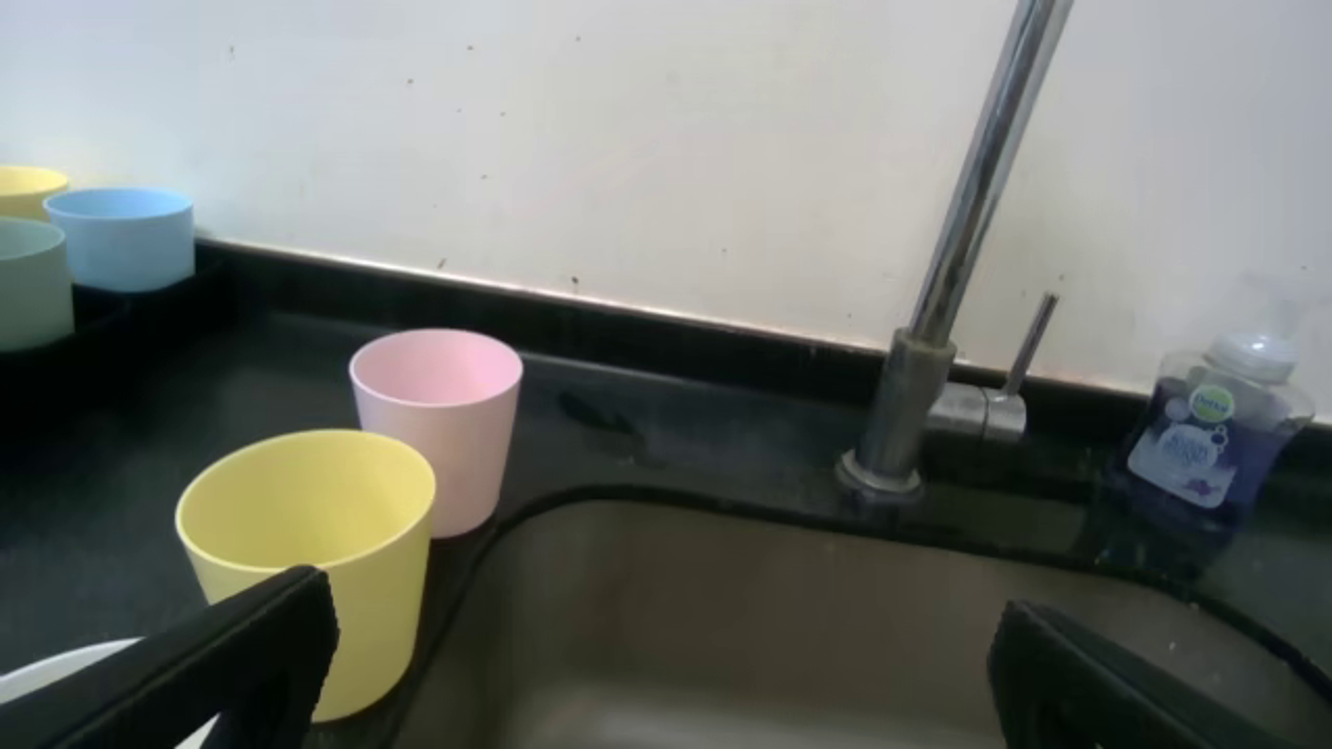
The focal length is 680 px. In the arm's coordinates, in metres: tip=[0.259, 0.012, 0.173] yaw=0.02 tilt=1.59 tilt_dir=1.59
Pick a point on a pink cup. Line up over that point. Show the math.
Pink cup: pixel (438, 377)
Going straight down, the gripper lands: below the image
Gap right in the image ≈ -0.107 m
Gap up in the image ≈ 0.234 m
Image right, in the arm's axes = (cos(yaw), sin(yaw)) = (cos(0.02), sin(0.02)) = (1.000, 0.020)
Image up, in the arm's axes = (-sin(yaw), cos(yaw)) = (-0.020, 1.000)
Move = gap right × image right + gap up × image up = -0.107 × (1.000, 0.020) + 0.234 × (-0.020, 1.000) = (-0.112, 0.232) m
Goal = tip + move = (0.259, 0.012) + (-0.112, 0.232) = (0.147, 0.244) m
Length of the move = √((-0.112)² + 0.232²) = 0.258 m
Already lined up (within 0.02 m)? 0.258 ≥ 0.02, so no
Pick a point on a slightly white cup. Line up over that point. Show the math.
Slightly white cup: pixel (34, 271)
Going straight down, the gripper lands: below the image
Gap right in the image ≈ -0.328 m
Gap up in the image ≈ 0.267 m
Image right, in the arm's axes = (cos(yaw), sin(yaw)) = (cos(0.02), sin(0.02)) = (1.000, 0.020)
Image up, in the arm's axes = (-sin(yaw), cos(yaw)) = (-0.020, 1.000)
Move = gap right × image right + gap up × image up = -0.328 × (1.000, 0.020) + 0.267 × (-0.020, 1.000) = (-0.333, 0.260) m
Goal = tip + move = (0.259, 0.012) + (-0.333, 0.260) = (-0.074, 0.272) m
Length of the move = √((-0.333)² + 0.260²) = 0.422 m
Already lined up (within 0.02 m)? 0.422 ≥ 0.02, so no
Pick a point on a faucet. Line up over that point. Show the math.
Faucet: pixel (923, 402)
Going straight down, the gripper lands: below the image
Gap right in the image ≈ 0.159 m
Gap up in the image ≈ 0.277 m
Image right, in the arm's axes = (cos(yaw), sin(yaw)) = (cos(0.02), sin(0.02)) = (1.000, 0.020)
Image up, in the arm's axes = (-sin(yaw), cos(yaw)) = (-0.020, 1.000)
Move = gap right × image right + gap up × image up = 0.159 × (1.000, 0.020) + 0.277 × (-0.020, 1.000) = (0.153, 0.280) m
Goal = tip + move = (0.259, 0.012) + (0.153, 0.280) = (0.412, 0.292) m
Length of the move = √(0.153² + 0.280²) = 0.319 m
Already lined up (within 0.02 m)? 0.319 ≥ 0.02, so no
